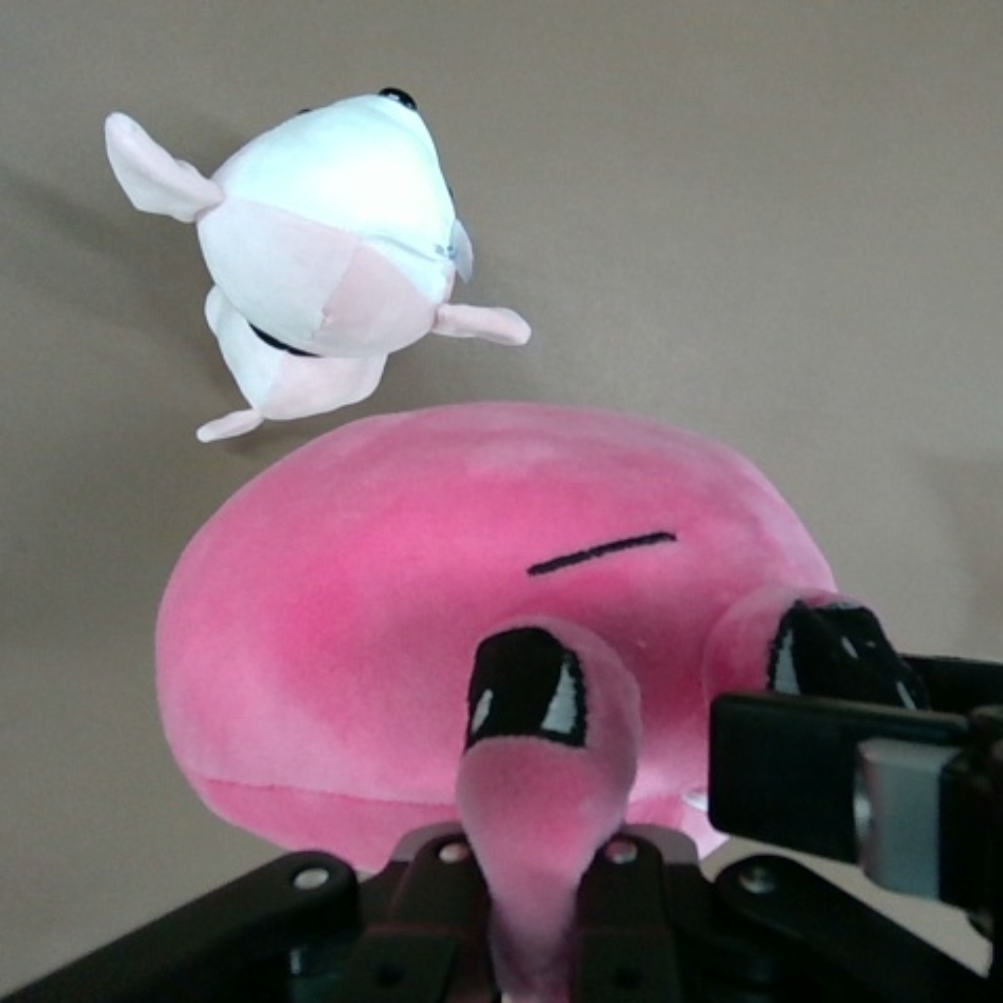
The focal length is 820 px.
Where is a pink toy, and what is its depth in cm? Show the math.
Location: (479, 612)
Edges: (288, 844), (740, 459)
Apparent size = sqrt((740 - 288)**2 + (844 - 459)**2) = 594 px
Actual size ~ 12.7 cm
Depth = focal length * actual size / apparent size = 820 * 12.7 / 594 = 17.5 cm
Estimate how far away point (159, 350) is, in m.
0.434
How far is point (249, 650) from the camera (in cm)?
16.2
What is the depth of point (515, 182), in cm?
49.3
